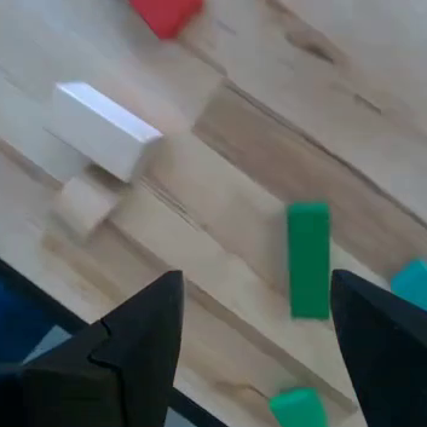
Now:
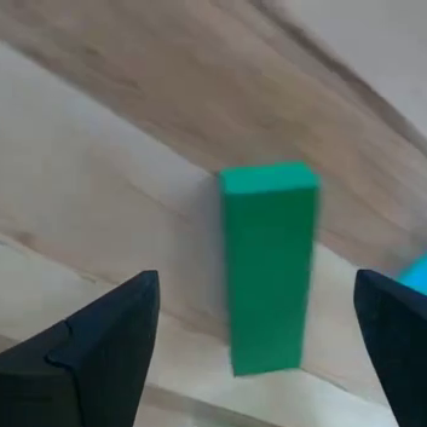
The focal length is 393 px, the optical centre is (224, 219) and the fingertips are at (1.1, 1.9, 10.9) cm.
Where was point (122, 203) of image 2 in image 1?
[246, 215]
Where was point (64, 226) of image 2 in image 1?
[221, 223]
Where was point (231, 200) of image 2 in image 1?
[290, 214]
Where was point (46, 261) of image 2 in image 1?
[211, 239]
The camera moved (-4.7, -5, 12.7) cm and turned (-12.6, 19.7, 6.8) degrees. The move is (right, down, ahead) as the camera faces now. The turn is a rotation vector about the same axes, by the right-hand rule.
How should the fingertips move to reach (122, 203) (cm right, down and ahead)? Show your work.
Match in image 1: (246, 215)
Lens distortion: small
Corrected for the turn = (246, 215) rotated by (12.6, -19.7, -6.8) degrees = (100, 130)
Shift in y = 130 - 203 = -73 px
Pixels from centre = 130 - 219 = -89 px
Depth = (focal length · move down - pixels from centre · move ahead) / shift = (393 · (-5) - (-89) · 12.7) / (-73) = (-1965 - (-1130.3)) / (-73) = -834.7 / (-73) = 11.4 cm
Right of the camera = (x - centre x) · depth / focal length = (122 - 224) · 11.4 / 393 = -3.0 cm
Down from the camera = (y - centre y) · depth / focal length = (203 - 219) · 11.4 / 393 = -0.5 cm
Offset = (right, down, depth) - fingertips = (-3.0, -0.5, 11.4) - (1.1, 1.9, 10.9) = (-4.1, -2.4, 0.5) cm
If I closed now, would that point be between the fingertips? no
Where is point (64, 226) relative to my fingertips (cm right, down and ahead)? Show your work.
Match in image 1: (221, 223)
Lens distortion: small
Corrected for the turn = (221, 223) rotated by (12.6, -19.7, -6.8) degrees = (73, 141)
Shift in y = 141 - 226 = -85 px
Pixels from centre = 141 - 219 = -78 px
Depth = (focal length · move down - pixels from centre · move ahead) / shift = (393 · (-5) - (-78) · 12.7) / (-85) = (-1965 - (-990.6)) / (-85) = -974.4 / (-85) = 11.5 cm
Right of the camera = (x - centre x) · depth / focal length = (64 - 224) · 11.5 / 393 = -4.7 cm
Down from the camera = (y - centre y) · depth / focal length = (226 - 219) · 11.5 / 393 = 0.2 cm
Offset = (right, down, depth) - fingertips = (-4.7, 0.2, 11.5) - (1.1, 1.9, 10.9) = (-5.8, -1.7, 0.6) cm
If I closed now, would that point be between the fingertips? no
